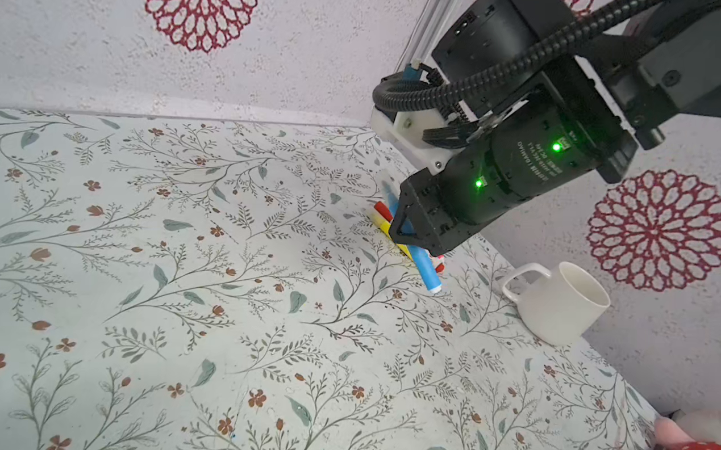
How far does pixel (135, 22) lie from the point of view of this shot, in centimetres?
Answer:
52 cm.
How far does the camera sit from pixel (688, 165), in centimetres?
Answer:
59 cm.
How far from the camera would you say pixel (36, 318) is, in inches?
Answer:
11 in.
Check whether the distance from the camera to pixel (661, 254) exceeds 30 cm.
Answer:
Yes.
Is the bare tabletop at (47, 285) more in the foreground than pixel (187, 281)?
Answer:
Yes.
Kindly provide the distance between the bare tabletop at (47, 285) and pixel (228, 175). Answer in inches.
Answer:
10 in.
